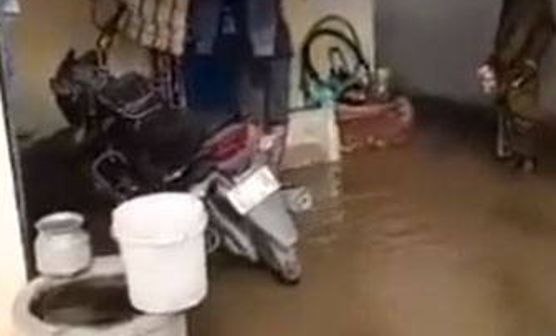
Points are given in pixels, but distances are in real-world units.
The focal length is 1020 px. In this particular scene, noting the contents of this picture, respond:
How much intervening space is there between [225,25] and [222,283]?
2201 mm

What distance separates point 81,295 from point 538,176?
3138 mm

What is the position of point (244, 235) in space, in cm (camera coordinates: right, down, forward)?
(-15, 30, 450)

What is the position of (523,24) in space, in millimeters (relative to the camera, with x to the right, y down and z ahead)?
(1410, -828, 5756)

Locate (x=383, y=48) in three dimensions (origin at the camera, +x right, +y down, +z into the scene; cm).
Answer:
(84, -95, 808)

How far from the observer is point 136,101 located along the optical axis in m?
4.89

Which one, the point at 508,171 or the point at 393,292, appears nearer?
the point at 393,292

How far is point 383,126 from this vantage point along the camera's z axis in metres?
6.69

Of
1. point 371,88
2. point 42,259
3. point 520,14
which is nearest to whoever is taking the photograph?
point 42,259

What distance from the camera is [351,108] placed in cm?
665

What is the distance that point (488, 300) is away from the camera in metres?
4.23

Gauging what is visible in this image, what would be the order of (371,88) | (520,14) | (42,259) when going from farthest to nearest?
(371,88) → (520,14) → (42,259)

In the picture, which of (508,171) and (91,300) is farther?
(508,171)

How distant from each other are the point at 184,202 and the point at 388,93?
381cm

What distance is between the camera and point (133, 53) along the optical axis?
21.2 feet

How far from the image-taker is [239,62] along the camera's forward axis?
21.1ft

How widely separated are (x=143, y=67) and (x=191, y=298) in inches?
132

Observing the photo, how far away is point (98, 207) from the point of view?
5411 millimetres

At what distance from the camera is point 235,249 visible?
181 inches

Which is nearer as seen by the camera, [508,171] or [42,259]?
[42,259]

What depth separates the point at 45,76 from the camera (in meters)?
6.39

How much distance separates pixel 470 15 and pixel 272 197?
132 inches

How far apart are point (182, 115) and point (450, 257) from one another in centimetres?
145
